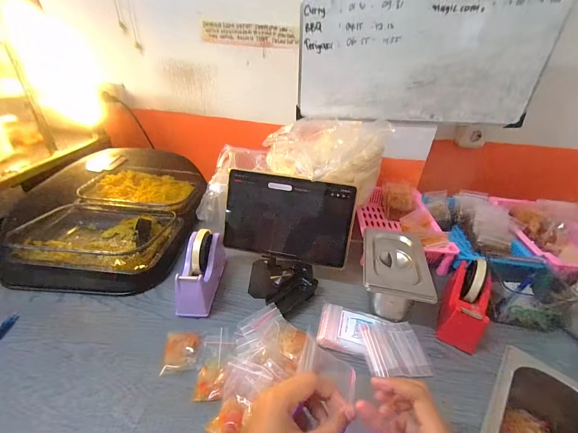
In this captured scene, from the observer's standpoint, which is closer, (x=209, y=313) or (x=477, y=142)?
(x=209, y=313)

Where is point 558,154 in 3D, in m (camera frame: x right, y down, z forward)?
(0.888, -0.204, 0.921)

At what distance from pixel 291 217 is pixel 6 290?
0.554m

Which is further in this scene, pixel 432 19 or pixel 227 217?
pixel 432 19

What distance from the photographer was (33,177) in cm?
69.2

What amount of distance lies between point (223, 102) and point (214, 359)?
856mm

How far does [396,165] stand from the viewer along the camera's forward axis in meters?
0.808

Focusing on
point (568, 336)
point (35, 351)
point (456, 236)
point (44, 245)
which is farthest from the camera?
point (456, 236)

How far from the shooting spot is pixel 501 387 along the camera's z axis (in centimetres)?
33.1

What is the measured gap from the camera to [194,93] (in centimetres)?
98.3

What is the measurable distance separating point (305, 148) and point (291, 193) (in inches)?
5.03

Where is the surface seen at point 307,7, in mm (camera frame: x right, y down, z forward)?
(41, -480, 642)

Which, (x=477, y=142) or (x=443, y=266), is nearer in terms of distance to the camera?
(x=443, y=266)

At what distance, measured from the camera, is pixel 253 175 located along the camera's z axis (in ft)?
1.812

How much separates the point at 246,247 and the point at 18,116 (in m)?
0.666

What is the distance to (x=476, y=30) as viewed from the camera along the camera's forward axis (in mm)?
642

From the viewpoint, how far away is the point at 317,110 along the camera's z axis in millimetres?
773

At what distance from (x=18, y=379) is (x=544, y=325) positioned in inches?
34.37

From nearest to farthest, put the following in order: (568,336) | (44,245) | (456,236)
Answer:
(568,336), (44,245), (456,236)

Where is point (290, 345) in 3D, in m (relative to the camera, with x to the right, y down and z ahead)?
(0.002, 0.196, 0.424)

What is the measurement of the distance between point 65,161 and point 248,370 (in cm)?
80.0

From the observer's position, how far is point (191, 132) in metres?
1.031

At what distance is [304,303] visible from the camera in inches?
20.43
